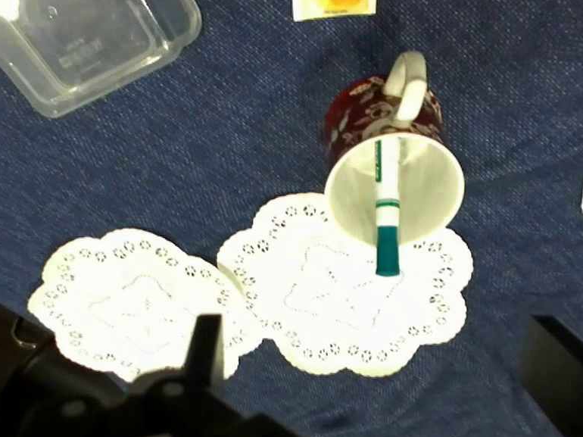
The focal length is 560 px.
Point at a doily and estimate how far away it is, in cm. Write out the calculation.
Location: (347, 319)
Opposite edges: (218, 256), (462, 324)
Size in pixels = √((462 - 218)² + (324 - 256)²) = 253 px
Real size ≈ 25.9 cm
Depth = focal length × real size / size in pixels = 560 × 25.9 / 253 = 57.3 cm
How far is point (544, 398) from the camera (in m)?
0.146
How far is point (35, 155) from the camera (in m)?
0.470
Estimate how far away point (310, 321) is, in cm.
57.9
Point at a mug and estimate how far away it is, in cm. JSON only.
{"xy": [385, 109], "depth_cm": 37.3}
